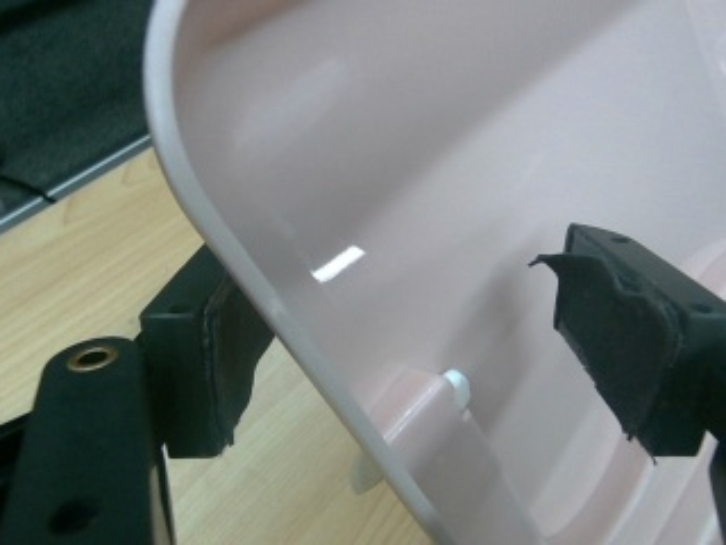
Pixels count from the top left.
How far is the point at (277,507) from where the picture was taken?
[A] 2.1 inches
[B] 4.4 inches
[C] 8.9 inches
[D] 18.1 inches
[C]
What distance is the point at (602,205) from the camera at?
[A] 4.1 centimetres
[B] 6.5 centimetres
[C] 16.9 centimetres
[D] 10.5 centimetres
[C]
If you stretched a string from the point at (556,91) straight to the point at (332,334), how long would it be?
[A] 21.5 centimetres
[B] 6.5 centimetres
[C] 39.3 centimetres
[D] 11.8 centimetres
[D]
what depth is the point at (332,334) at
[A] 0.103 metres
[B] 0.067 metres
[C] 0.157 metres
[A]
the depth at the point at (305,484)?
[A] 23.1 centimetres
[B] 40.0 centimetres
[A]
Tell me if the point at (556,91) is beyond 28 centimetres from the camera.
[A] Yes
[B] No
[B]
